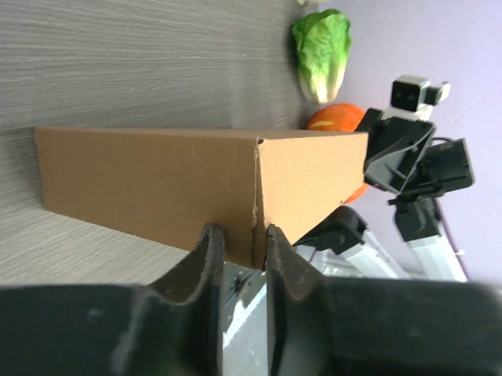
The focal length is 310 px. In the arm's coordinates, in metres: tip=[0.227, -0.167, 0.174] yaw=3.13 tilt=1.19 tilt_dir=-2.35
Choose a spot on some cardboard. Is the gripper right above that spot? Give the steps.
Cardboard: at (152, 184)
Spot straight below the gripper: (54, 197)
Error right in the image ≈ -0.010 m (as if seen from straight overhead; perspective puts the point's pixel right of the landing spot)
Error up in the image ≈ 0.019 m
Image right, in the arm's axes = (cos(yaw), sin(yaw)) = (cos(3.13), sin(3.13)) = (-1.000, 0.012)
Image up, in the arm's axes = (-sin(yaw), cos(yaw)) = (-0.012, -1.000)
Move = error right × image right + error up × image up = -0.010 × (-1.000, 0.012) + 0.019 × (-0.012, -1.000) = (0.010, -0.019) m
New position = tip + move = (0.227, -0.167) + (0.010, -0.019) = (0.237, -0.186) m
Length of the move = √(0.010² + (-0.019)²) = 0.021 m
Lined up (within 0.02 m)? 0.021 ≥ 0.02, so no
